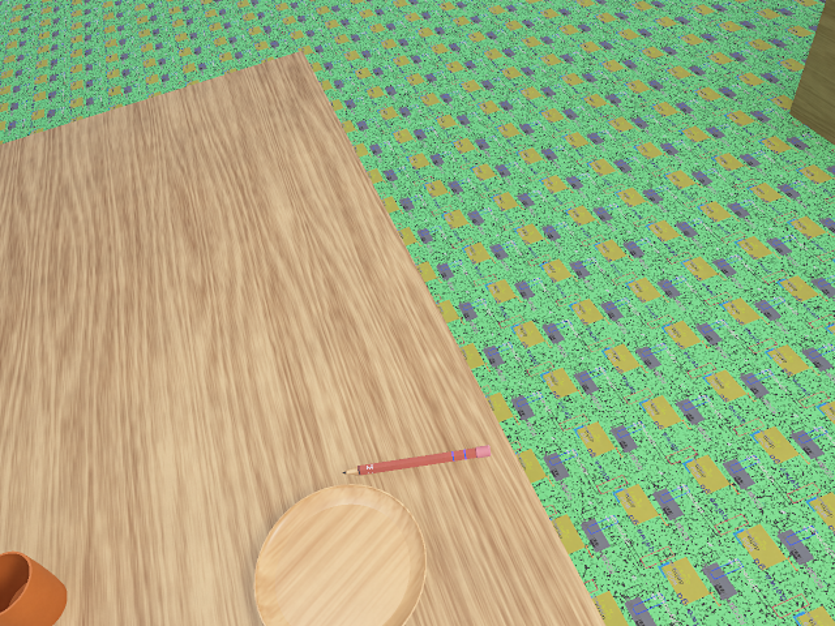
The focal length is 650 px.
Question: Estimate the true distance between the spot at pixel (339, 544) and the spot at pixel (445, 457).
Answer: ~10.7 centimetres

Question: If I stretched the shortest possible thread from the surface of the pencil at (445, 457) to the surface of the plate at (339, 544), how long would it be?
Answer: ~1.2 centimetres

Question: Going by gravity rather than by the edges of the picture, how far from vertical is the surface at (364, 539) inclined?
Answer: ~90°

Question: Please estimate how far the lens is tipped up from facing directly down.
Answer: ~41°

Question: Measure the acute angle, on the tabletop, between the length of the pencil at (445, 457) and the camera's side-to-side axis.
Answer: ~5°

